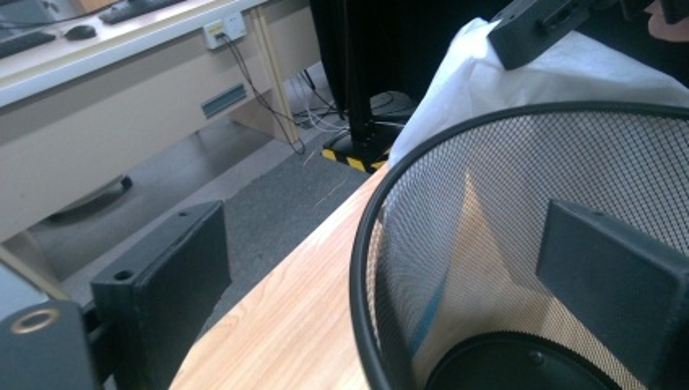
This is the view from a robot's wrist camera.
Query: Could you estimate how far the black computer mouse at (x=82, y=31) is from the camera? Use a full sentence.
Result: The black computer mouse at (x=82, y=31) appears at a camera distance of 1144 mm.
